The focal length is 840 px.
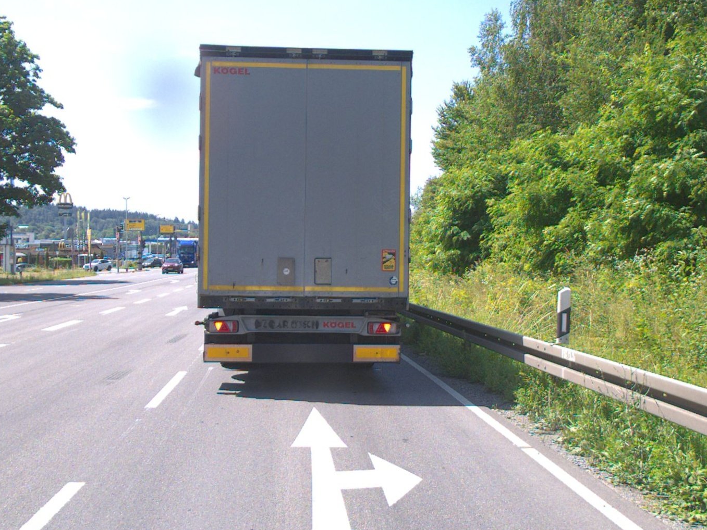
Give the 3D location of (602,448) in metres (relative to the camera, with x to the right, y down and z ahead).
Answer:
(2.06, 1.44, 7.03)

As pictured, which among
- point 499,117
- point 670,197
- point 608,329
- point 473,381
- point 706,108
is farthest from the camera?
point 499,117

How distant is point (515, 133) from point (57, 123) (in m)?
34.5

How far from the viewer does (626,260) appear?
19.3m

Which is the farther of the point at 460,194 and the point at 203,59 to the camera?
the point at 460,194

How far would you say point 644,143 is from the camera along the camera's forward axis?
58.3 ft

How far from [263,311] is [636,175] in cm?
818

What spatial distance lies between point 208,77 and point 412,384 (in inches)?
179

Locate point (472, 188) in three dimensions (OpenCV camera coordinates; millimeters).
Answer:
(4333, -2647, 30987)

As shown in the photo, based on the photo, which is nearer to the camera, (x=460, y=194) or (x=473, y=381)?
(x=473, y=381)

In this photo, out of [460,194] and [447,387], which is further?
[460,194]

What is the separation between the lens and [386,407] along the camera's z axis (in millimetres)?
9435

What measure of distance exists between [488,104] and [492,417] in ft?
108

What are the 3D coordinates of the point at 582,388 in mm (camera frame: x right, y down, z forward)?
(2170, 1122, 8093)

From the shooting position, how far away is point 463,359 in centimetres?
1238

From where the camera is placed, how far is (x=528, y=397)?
9.30m

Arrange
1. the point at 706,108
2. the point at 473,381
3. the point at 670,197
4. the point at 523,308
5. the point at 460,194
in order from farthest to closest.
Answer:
the point at 460,194 > the point at 523,308 > the point at 670,197 > the point at 706,108 > the point at 473,381

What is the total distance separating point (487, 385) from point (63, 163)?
178ft

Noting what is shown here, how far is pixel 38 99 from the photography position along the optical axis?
55769 millimetres

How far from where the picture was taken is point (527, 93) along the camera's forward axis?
125 ft

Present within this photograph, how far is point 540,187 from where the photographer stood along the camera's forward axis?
22977 millimetres

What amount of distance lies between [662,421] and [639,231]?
11788mm

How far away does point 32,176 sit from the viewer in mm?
56502
